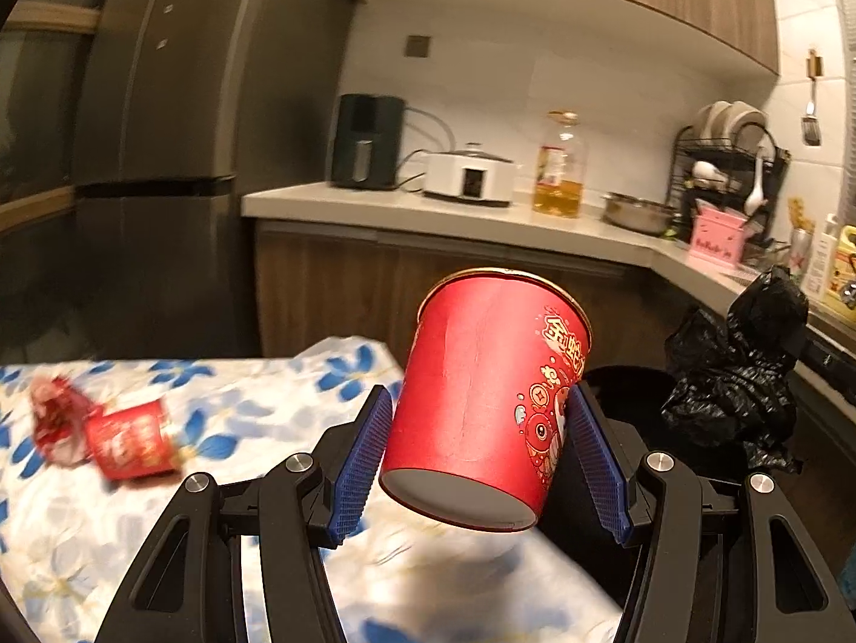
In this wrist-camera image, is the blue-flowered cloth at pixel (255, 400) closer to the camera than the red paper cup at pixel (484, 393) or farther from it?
Farther.
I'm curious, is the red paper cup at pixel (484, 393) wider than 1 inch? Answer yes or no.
Yes.
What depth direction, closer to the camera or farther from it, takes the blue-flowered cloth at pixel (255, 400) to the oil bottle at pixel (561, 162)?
Farther.
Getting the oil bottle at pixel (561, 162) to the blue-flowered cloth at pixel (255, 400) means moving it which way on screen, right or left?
Left.
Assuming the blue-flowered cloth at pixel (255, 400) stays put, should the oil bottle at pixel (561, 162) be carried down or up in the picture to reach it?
Down.
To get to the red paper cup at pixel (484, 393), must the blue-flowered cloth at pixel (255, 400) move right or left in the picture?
Right.
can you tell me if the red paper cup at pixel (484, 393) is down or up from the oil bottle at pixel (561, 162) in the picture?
Down.
